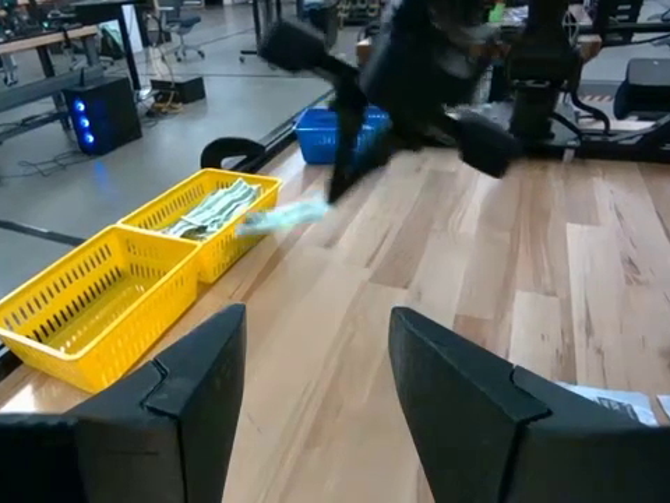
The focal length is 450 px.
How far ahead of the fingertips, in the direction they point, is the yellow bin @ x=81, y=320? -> 274 millimeters
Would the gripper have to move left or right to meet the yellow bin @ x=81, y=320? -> left
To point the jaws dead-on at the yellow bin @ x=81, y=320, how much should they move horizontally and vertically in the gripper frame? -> left by 196 millimeters / down by 143 millimeters
